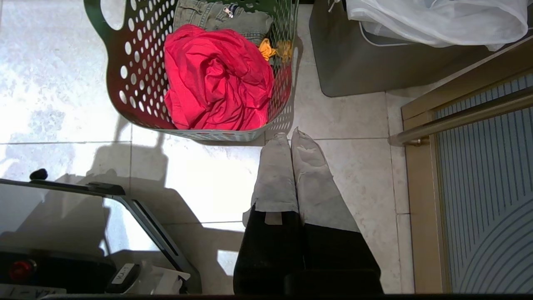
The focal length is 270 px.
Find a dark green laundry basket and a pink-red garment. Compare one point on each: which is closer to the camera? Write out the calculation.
Dark green laundry basket: at (138, 79), depth ≈ 44.8 cm
Pink-red garment: at (219, 71), depth ≈ 52.2 cm
Comparison: 44.8 < 52.2
Closer: dark green laundry basket
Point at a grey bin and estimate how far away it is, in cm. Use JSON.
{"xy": [369, 63], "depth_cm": 51.4}
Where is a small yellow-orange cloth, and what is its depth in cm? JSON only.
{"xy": [267, 51], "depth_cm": 60.1}
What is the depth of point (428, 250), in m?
0.63
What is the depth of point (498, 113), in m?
0.38
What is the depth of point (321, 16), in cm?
62.6
